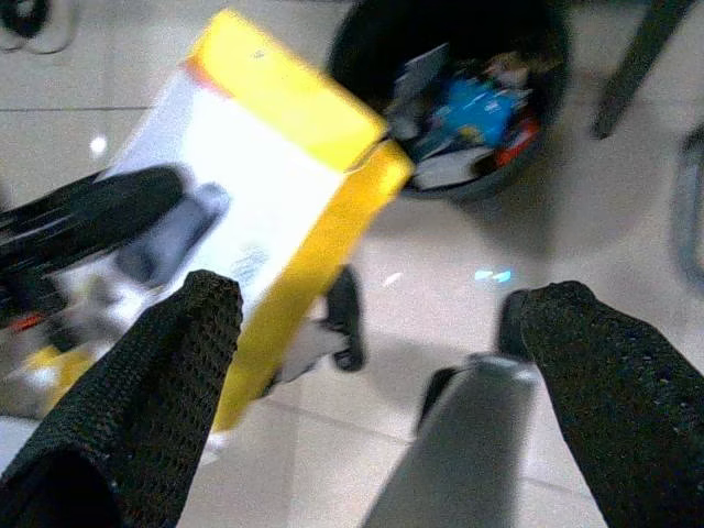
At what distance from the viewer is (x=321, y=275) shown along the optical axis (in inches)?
8.51

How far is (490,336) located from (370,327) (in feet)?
0.632

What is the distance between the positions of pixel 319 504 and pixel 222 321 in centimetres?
79.4

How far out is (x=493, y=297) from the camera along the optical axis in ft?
2.173

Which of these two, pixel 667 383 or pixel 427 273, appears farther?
pixel 427 273

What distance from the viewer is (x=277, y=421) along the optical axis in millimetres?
800

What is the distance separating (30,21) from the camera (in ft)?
3.476

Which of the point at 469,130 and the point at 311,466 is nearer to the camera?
the point at 469,130

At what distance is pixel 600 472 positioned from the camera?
7.4 centimetres

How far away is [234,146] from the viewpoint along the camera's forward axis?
21.9 centimetres

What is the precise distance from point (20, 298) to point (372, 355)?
59.0 centimetres

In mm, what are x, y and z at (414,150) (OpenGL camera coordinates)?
(87, 153, -625)

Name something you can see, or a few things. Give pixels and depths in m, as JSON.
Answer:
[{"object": "box", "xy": [253, 209], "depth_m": 0.215}]

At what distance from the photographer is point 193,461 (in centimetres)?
7.5

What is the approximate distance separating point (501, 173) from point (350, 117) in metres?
0.300

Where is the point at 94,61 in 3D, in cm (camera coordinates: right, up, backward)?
(-58.4, 44.5, -99.1)

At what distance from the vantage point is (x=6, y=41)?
111.9 centimetres

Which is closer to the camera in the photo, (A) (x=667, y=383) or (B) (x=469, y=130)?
(A) (x=667, y=383)
